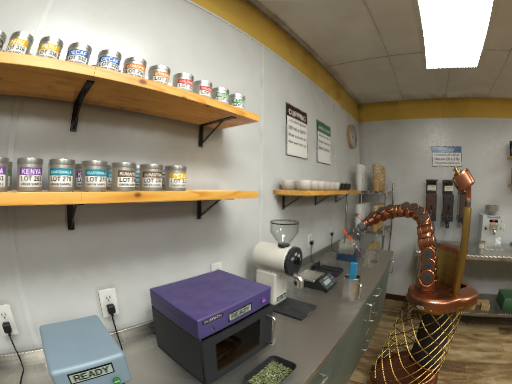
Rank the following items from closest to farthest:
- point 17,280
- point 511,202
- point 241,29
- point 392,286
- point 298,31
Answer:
point 17,280
point 241,29
point 298,31
point 511,202
point 392,286

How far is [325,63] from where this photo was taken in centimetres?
205.1

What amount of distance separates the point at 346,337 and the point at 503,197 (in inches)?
109.17

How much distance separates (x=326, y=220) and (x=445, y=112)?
7.138 feet

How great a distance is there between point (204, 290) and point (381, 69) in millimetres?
2447

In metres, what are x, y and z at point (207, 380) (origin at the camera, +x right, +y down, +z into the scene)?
(-0.147, 0.573, 0.576)

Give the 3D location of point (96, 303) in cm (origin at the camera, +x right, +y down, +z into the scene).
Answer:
(-57.2, 40.0, 68.0)

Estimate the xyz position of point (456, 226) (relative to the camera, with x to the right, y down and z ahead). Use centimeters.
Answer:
(248.7, 42.8, 228.6)

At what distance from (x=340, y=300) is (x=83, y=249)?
1246mm

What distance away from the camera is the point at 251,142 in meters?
1.33

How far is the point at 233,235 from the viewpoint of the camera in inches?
48.81

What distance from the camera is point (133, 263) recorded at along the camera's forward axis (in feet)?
2.67

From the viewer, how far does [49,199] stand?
0.41 m

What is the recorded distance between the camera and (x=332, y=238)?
2360 mm

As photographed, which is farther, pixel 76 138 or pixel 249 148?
pixel 249 148

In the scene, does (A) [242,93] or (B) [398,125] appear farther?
(B) [398,125]

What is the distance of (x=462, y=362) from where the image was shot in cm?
122.2

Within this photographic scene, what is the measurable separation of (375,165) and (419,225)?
127.5 centimetres

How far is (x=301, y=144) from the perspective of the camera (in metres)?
1.77

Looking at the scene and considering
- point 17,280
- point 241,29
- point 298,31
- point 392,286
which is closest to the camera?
point 17,280

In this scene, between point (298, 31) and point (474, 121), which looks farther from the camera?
point (474, 121)

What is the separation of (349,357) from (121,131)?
165.9 centimetres

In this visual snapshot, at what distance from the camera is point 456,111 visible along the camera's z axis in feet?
7.33
